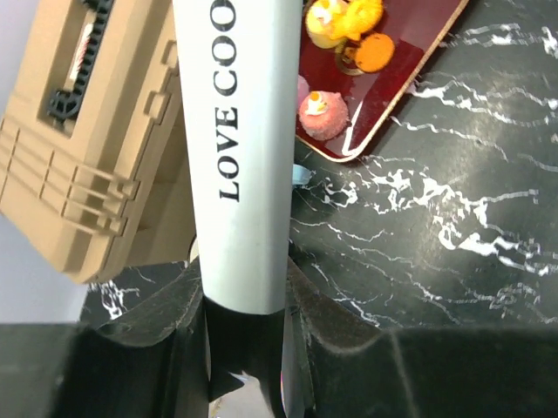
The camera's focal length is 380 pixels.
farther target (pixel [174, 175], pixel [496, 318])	Pixel [174, 175]
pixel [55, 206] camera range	0.35m
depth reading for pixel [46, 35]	0.39m
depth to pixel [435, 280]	0.38m
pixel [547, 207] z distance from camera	0.35m
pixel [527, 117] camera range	0.36m
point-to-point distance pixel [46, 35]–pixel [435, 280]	0.49m
